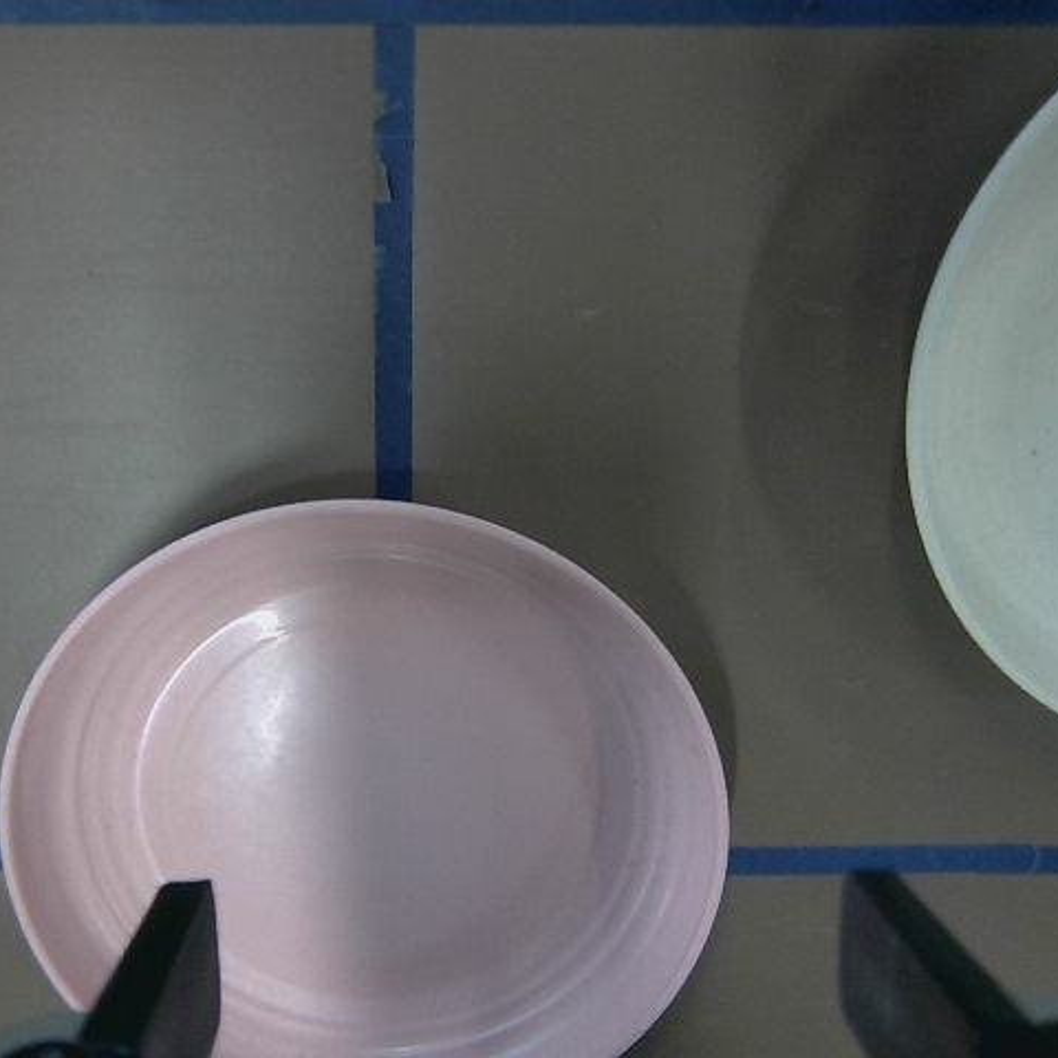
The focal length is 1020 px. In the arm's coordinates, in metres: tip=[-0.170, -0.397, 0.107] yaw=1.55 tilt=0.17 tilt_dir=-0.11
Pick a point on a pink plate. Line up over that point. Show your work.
Pink plate: at (371, 715)
Going straight down, the gripper lands at: (493, 618)
Offset right in the picture ≈ -0.035 m
Offset up in the picture ≈ -0.029 m
Picture right, in the arm's axes = (cos(yaw), sin(yaw)) = (cos(1.55), sin(1.55)) = (0.021, 1.000)
Picture up, in the arm's axes = (-sin(yaw), cos(yaw)) = (-1.000, 0.021)
Move = offset right · picture right + offset up · picture up = -0.035 · (0.021, 1.000) + (-0.029) · (-1.000, 0.021) = (0.028, -0.036) m
Goal = tip + move = (-0.170, -0.397) + (0.028, -0.036) = (-0.142, -0.433) m
Distance to move = √(0.028² + (-0.036)²) = 0.046 m
Lined up before moving (within 0.02 m)? 0.046 ≥ 0.02, so no
